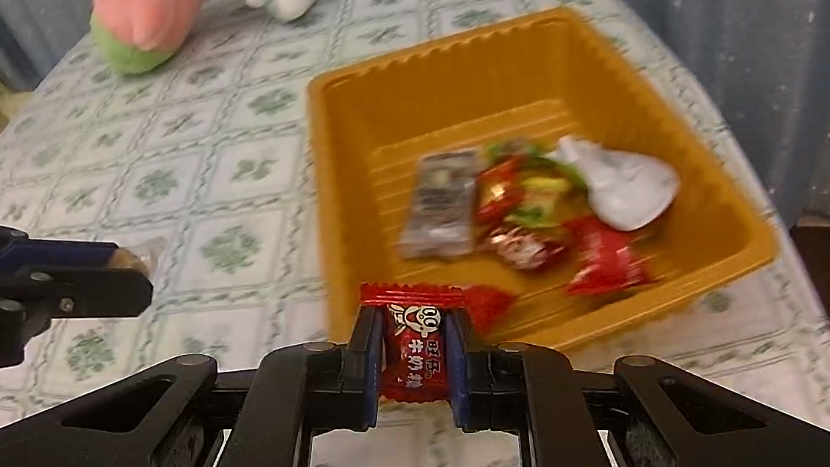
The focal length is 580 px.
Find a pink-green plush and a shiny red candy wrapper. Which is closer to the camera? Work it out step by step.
Pink-green plush: pixel (147, 4), depth ~ 57.6 cm
Shiny red candy wrapper: pixel (612, 264), depth ~ 28.7 cm
Comparison: 28.7 < 57.6
Closer: shiny red candy wrapper
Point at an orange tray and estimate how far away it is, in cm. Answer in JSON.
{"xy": [543, 77], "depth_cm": 43.8}
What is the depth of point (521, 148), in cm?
38.7
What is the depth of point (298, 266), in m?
0.378
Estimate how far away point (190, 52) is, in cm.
67.3
